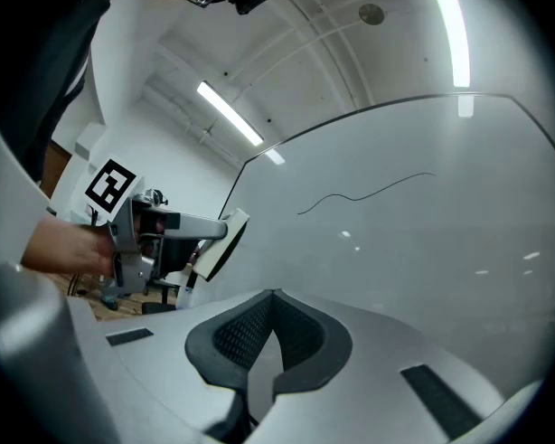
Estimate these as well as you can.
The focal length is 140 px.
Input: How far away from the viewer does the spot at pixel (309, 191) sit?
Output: 336 millimeters
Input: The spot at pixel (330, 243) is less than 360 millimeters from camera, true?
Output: yep
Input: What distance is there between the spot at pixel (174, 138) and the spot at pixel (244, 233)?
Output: 3175 millimeters
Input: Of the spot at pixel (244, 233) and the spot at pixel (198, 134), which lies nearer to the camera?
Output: the spot at pixel (244, 233)
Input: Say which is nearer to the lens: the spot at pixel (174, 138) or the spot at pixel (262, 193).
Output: the spot at pixel (262, 193)
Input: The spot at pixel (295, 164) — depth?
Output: 437 millimeters
